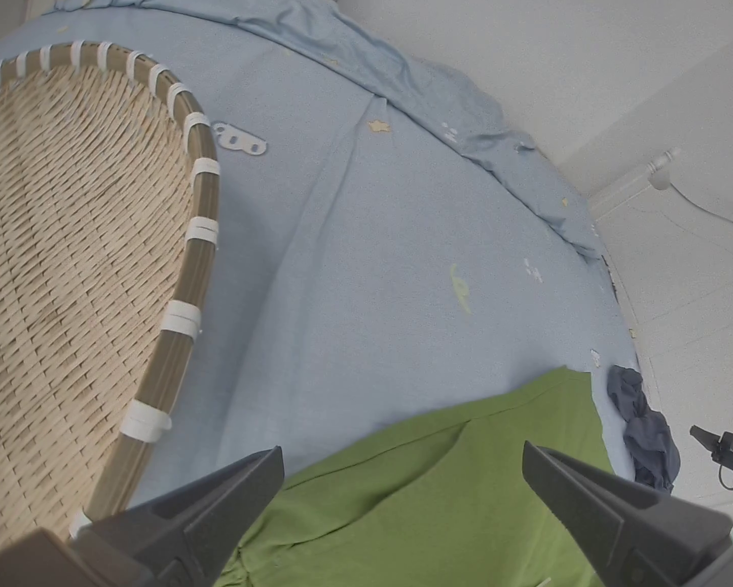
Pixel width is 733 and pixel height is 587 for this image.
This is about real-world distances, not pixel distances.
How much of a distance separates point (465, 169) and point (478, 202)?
3.32 inches

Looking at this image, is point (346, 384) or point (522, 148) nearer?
point (346, 384)

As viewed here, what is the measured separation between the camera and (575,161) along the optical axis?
121.8cm

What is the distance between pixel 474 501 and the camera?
117 mm

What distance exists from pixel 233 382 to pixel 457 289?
0.633 ft

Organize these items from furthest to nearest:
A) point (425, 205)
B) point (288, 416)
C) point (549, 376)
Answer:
point (425, 205) > point (549, 376) > point (288, 416)

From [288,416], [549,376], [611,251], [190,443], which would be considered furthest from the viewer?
[611,251]

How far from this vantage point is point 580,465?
53 mm

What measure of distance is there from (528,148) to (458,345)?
64.6cm

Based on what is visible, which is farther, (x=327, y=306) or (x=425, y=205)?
(x=425, y=205)

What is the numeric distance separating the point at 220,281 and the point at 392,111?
383 millimetres

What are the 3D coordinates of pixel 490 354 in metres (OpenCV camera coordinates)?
(0.110, 0.054, 0.213)

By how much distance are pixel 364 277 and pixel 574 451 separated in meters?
0.29

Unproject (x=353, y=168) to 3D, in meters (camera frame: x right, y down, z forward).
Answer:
(-0.015, -0.119, 0.243)

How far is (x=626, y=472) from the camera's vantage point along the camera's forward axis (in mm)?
264

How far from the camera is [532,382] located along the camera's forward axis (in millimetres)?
196

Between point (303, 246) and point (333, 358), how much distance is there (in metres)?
0.08

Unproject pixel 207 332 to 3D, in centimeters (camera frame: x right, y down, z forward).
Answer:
(-7.9, 1.8, 12.1)

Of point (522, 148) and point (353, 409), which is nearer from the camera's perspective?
point (353, 409)

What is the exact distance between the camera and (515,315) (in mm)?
267

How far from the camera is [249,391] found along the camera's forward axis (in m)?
0.12

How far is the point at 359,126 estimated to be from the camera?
294 millimetres

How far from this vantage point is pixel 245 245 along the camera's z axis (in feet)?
0.50
